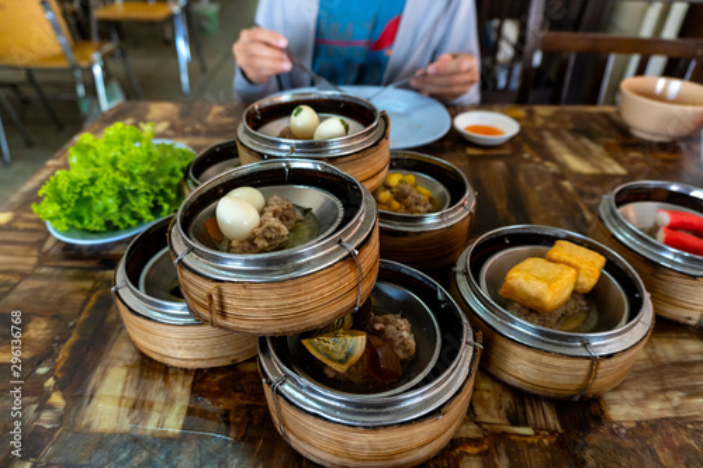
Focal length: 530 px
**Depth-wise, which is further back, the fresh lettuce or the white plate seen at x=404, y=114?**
the white plate

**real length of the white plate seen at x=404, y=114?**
0.210 meters

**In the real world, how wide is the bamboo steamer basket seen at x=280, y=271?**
0.112 meters

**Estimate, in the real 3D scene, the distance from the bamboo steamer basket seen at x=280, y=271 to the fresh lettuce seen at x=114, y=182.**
0.270 meters

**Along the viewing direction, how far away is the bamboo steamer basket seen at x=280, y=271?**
0.281 meters

